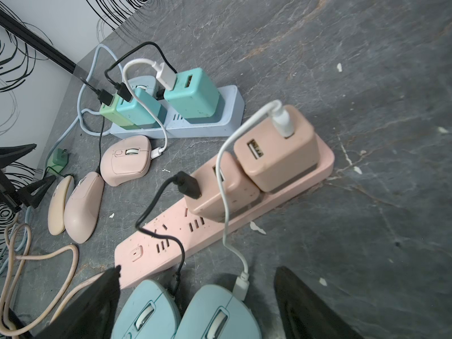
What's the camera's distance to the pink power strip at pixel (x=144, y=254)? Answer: The pink power strip at pixel (x=144, y=254) sits about 19.1 cm away.
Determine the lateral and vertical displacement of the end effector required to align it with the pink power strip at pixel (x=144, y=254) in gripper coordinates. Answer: Aligning the claw with the pink power strip at pixel (x=144, y=254) in the gripper frame takes 5.5 cm to the left and 7.0 cm down.
